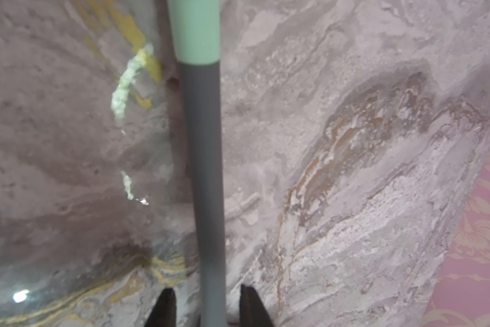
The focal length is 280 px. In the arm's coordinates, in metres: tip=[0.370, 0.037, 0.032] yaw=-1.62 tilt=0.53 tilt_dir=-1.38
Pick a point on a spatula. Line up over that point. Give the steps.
Spatula: pixel (210, 202)
Going straight down, the gripper lands at: (181, 264)
Gap right in the picture: about 0.008 m
Gap up in the picture: about 0.028 m
Picture right, in the arm's axes = (cos(yaw), sin(yaw)) = (cos(-1.62), sin(-1.62)) = (-0.049, -0.999)
Picture up, in the arm's axes = (-sin(yaw), cos(yaw)) = (0.999, -0.049)
Move = gap right * picture right + gap up * picture up = 0.008 * (-0.049, -0.999) + 0.028 * (0.999, -0.049) = (0.028, -0.009) m
Target = tip + move = (0.370, 0.037) + (0.028, -0.009) = (0.398, 0.028) m
Distance to move = sqrt(0.028^2 + (-0.009)^2) = 0.029 m
Lined up before moving (within 0.02 m)? 0.029 >= 0.02, so no
